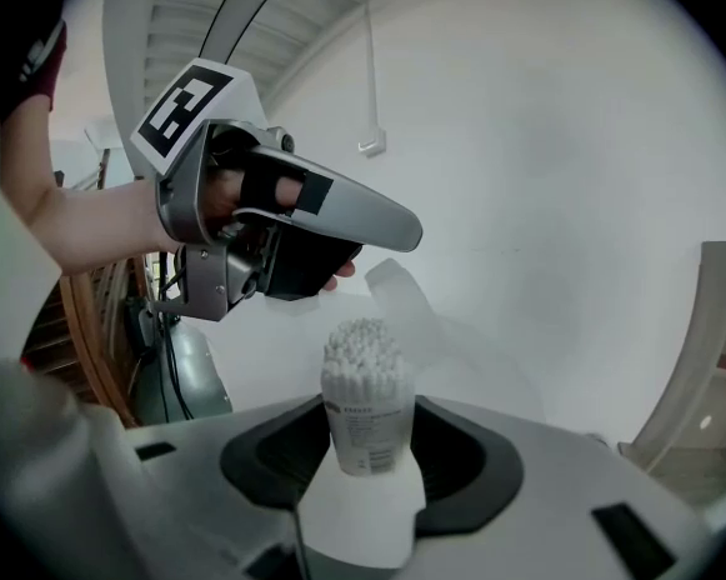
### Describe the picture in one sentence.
A container of white cotton swabs sits between the dark jaws of a gripper, while a person's arm with a grey handheld device bearing a black-and-white marker reaches in from the left in front of a white wall.

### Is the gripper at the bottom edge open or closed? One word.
Open

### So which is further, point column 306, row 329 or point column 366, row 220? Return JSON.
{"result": "point column 306, row 329"}

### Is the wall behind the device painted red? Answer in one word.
No

